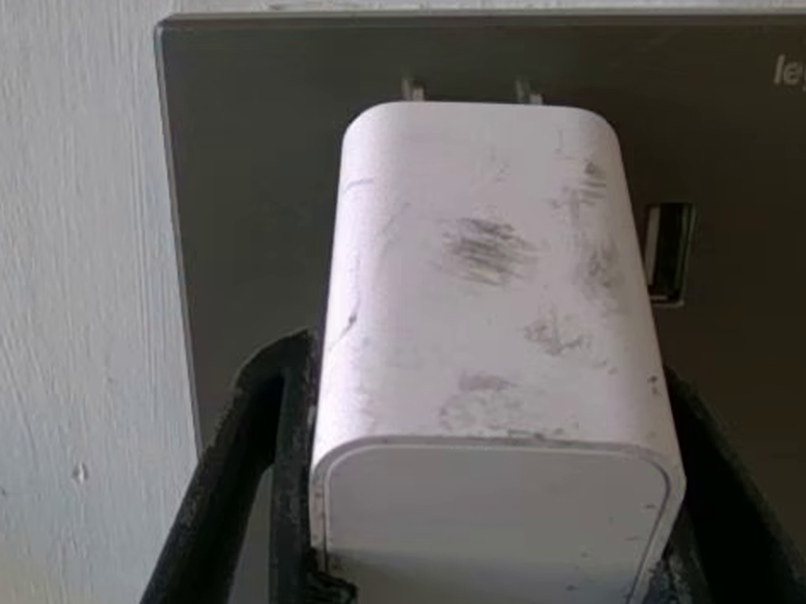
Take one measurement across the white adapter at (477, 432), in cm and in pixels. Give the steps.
Real span ≈ 2.9 cm
Opposite edges: (316, 428), (674, 439)
Span in the image = √((674 - 316)² + (439 - 428)²) = 358 px
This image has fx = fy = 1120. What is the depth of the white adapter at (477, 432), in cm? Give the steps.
Depth = focal length · real span / span in the image = 1120 · 2.9 / 358 = 9.1 cm
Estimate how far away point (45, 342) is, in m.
0.150
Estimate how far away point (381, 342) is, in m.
0.093
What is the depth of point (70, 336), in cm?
15.0
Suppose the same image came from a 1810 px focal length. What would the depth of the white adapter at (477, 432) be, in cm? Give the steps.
Depth = focal length · real span / span in the image = 1810 · 2.9 / 358 = 14.7 cm
